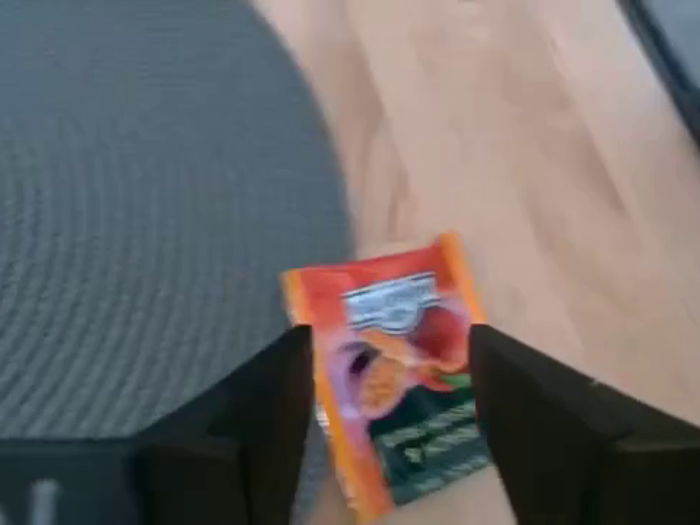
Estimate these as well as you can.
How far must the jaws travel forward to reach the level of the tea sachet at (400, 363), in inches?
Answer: Around 1.0 in.
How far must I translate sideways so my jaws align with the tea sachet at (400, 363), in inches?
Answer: Right: 0.2 in.
